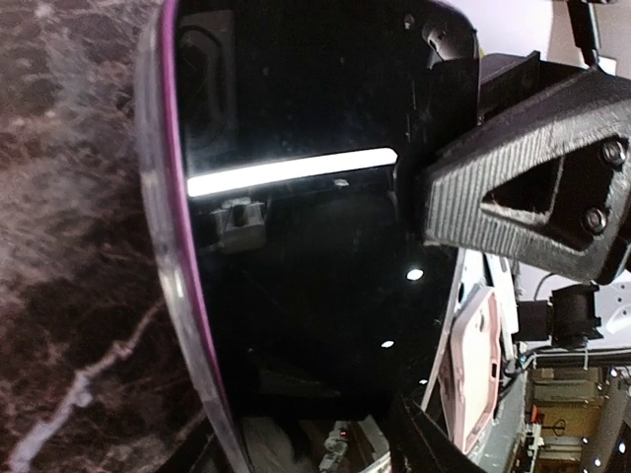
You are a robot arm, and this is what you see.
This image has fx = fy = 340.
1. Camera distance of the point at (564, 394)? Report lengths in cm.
Depth: 456.0 cm.
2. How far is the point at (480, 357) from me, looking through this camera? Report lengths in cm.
Depth: 25.6 cm.
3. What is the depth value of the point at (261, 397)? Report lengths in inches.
About 3.3 in from the camera.
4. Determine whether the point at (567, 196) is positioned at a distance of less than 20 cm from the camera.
yes
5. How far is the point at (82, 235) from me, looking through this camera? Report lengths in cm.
Somewhere near 7.1 cm.
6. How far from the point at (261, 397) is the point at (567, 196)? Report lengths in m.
0.103 m or so.
